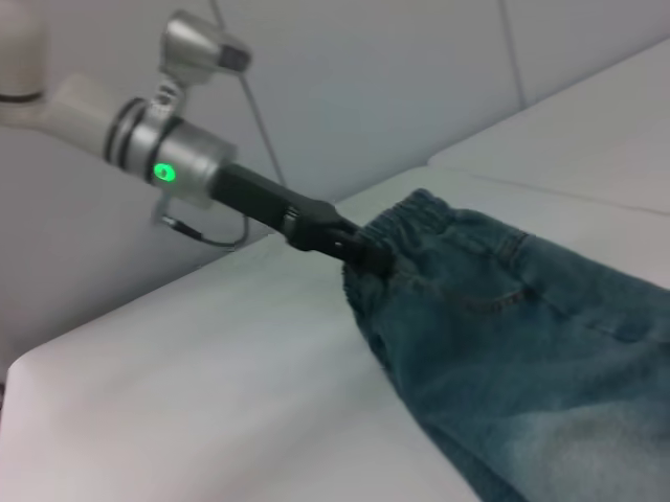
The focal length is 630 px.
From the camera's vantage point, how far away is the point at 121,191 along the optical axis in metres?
0.76

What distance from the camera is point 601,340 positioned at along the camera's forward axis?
403 mm

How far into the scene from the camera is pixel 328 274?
66.4 centimetres

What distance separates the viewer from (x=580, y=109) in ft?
2.84

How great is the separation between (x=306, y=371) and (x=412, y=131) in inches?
18.77

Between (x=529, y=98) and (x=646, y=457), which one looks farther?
(x=529, y=98)

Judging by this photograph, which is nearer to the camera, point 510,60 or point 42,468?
point 42,468

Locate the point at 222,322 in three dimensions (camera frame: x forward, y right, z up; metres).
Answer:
(0.649, -0.122, -0.072)

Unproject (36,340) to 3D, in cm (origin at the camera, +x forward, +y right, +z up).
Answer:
(78.2, -37.3, -10.7)

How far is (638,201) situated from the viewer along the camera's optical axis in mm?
572

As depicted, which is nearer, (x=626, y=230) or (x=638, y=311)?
(x=638, y=311)

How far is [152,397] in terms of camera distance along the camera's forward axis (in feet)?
1.82

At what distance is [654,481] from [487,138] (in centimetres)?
65.5

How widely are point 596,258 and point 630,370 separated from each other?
0.15 metres

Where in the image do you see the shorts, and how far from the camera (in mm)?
(525, 346), 423 mm

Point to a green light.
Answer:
(164, 172)

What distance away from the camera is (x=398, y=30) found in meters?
0.83

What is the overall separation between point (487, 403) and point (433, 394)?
3.8 centimetres

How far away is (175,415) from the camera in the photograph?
515 mm
